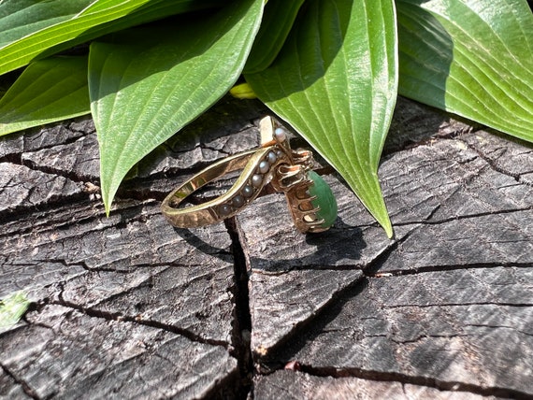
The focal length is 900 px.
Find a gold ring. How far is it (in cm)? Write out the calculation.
Location: (252, 180)
Endpoints: (163, 201), (322, 178)
Span in pixels = √((322 − 163)² + (201 − 178)²) = 161 px
Physical span ≈ 2.4 cm
Distance = focal length × physical span ÷ span in pixels = 900 × 2.4 ÷ 161 = 13.4 cm
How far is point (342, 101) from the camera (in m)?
0.144
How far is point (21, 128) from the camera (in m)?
0.152
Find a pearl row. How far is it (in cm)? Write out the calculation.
Location: (250, 185)
Endpoints: (223, 217), (280, 150)
Span in pixels = √((280 − 223)² + (217 − 150)²) = 88 px
Physical span ≈ 1.3 cm
Distance = focal length × physical span ÷ span in pixels = 900 × 1.3 ÷ 88 = 13.3 cm
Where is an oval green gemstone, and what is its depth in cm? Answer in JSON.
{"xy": [323, 199], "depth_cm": 13.1}
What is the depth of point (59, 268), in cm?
12.6
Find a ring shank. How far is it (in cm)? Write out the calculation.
Location: (201, 180)
Endpoints: (169, 221), (269, 147)
Span in pixels = √((269 − 169)² + (221 − 147)²) = 124 px
Physical span ≈ 1.9 cm
Distance = focal length × physical span ÷ span in pixels = 900 × 1.9 ÷ 124 = 13.8 cm
